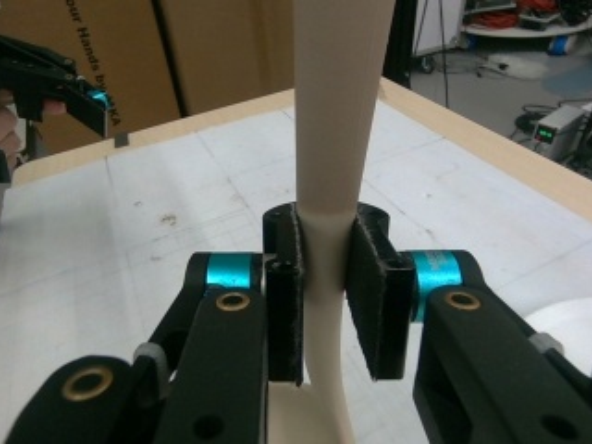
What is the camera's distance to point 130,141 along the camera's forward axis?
58.2 centimetres

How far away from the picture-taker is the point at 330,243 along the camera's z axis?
9.4 centimetres

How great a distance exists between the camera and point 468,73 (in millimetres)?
2348

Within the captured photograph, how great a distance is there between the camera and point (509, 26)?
2489mm

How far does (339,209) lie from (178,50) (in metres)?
1.83

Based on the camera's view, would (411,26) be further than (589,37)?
No

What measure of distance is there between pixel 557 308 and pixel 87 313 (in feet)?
1.15

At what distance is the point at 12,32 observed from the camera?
1.45 meters

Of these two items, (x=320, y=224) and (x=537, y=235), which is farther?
(x=537, y=235)

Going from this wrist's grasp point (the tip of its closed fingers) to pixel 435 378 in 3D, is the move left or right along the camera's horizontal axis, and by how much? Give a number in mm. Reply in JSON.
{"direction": "right", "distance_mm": 19}

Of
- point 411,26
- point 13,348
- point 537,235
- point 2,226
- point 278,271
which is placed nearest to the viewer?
point 278,271

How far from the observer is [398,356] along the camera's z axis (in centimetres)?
8.2

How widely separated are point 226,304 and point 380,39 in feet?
0.17

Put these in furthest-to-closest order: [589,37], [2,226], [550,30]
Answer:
[589,37]
[550,30]
[2,226]

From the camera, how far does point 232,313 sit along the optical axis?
0.06 m

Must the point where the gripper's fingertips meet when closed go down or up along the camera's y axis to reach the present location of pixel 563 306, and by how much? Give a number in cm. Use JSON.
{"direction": "down", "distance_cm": 5.2}

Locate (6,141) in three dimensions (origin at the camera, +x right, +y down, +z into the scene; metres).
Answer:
(-0.211, -0.059, 0.283)

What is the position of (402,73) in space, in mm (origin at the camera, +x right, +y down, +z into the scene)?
(367, -517, 1404)

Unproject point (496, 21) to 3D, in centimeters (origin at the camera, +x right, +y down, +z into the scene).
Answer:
(125.0, -125.4, 253.5)

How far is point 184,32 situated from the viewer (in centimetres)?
165.8

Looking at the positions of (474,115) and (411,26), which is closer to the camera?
(411,26)

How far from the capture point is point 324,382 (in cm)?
13.4

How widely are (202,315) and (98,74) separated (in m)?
1.91

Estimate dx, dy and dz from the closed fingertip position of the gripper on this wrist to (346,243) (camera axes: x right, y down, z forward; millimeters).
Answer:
(7, -1, -16)

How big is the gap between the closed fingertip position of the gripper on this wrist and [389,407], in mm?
180

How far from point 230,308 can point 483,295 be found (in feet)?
0.14

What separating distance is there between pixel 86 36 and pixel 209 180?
1510mm
